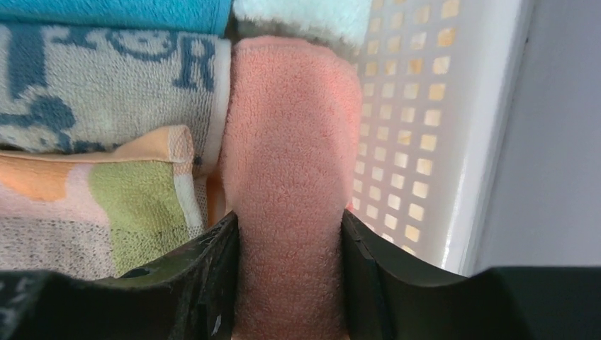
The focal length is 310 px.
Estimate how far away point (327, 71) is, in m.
0.13
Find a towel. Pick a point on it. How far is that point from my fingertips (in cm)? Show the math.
Where the fingertips would meet: at (292, 214), depth ≈ 14.9 cm
Towel: at (290, 136), depth ≈ 12.3 cm
Forward = object depth - fingertip depth = 12.3 - 14.9 = -2.6 cm
Right of the fingertips ≈ 0.0 cm
Down from the fingertips ≈ -3.5 cm
Total distance = √(forward² + right² + down²) = √((-2.6)² + 0.0² + (-3.5)²) = 4.4 cm
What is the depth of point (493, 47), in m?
0.11
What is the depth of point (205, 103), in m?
0.12
